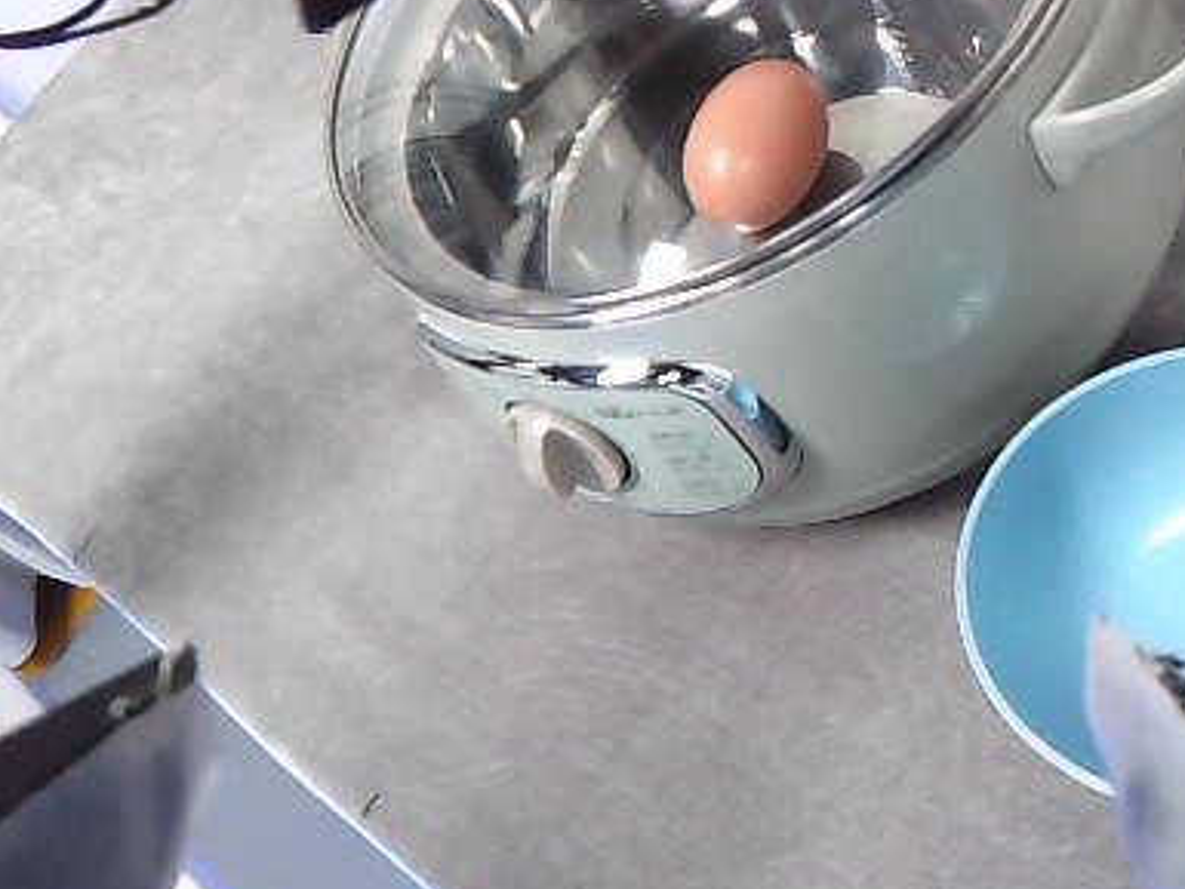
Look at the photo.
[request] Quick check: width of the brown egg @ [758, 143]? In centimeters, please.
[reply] 4.3 cm
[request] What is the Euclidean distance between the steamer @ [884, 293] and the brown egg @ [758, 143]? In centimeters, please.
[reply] 10.3 cm
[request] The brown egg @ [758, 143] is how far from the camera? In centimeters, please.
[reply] 42.3 cm
